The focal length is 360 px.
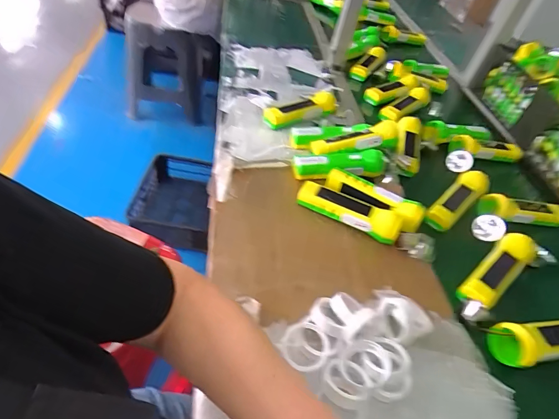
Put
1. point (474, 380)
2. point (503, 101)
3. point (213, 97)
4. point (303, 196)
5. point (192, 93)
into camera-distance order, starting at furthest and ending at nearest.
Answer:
point (213, 97) → point (192, 93) → point (503, 101) → point (303, 196) → point (474, 380)

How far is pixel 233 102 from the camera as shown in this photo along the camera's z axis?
28.10 inches

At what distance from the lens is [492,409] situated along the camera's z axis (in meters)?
0.396

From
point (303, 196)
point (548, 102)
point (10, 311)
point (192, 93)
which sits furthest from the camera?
point (192, 93)

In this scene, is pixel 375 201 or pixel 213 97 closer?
pixel 375 201

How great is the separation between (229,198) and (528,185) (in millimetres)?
612

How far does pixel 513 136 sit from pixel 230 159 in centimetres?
61.8

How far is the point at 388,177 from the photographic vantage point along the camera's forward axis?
63.5cm

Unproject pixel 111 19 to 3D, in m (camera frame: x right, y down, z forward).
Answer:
(-0.714, -0.806, 1.508)

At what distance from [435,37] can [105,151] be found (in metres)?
1.443

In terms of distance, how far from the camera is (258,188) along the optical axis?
59.6 cm

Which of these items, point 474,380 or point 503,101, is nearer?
point 474,380

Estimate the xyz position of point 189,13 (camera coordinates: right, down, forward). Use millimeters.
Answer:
(-298, -654, 1183)

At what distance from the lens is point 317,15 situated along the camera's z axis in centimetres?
94.7

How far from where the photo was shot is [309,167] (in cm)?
60.4

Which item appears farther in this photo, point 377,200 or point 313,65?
point 313,65

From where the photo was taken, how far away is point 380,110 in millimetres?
806

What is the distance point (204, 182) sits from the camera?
56.27 inches

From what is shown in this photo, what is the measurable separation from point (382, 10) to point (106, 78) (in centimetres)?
122.3

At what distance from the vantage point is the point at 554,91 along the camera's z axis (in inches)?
27.19

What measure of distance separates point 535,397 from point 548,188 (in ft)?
1.342

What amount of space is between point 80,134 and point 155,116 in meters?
0.462

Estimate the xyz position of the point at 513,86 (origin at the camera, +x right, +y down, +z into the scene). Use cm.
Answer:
(50.4, -26.5, 76.4)
